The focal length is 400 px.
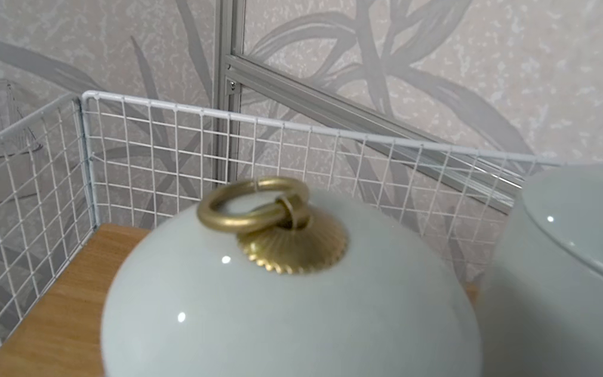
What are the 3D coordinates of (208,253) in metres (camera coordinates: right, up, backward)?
(-0.019, -0.012, -0.079)

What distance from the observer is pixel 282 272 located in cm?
7.5

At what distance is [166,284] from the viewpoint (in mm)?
76

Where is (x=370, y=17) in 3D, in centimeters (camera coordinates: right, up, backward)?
(7.7, 18.3, -45.9)

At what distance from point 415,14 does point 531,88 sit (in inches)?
5.24

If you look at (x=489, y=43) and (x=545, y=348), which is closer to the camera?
(x=545, y=348)

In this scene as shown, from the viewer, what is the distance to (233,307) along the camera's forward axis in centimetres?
7.1

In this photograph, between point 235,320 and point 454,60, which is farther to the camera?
point 454,60

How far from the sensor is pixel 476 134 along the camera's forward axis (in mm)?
420

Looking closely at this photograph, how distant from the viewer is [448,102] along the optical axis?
0.428 meters

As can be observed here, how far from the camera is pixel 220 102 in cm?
64.7

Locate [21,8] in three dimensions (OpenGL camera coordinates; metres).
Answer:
(-0.308, 0.184, -0.417)

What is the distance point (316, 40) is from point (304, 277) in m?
0.485

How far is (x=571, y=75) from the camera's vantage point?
1.149 feet

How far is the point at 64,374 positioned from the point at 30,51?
426 mm

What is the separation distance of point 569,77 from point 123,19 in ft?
1.622

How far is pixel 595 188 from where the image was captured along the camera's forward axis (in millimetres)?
131

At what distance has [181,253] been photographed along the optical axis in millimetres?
80

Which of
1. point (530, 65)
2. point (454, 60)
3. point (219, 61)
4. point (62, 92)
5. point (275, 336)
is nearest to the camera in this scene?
point (275, 336)

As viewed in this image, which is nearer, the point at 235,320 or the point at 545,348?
the point at 235,320

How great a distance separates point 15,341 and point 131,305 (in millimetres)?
115

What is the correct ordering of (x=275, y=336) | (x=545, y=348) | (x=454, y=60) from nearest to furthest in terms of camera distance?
(x=275, y=336)
(x=545, y=348)
(x=454, y=60)

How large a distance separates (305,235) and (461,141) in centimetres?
39.4
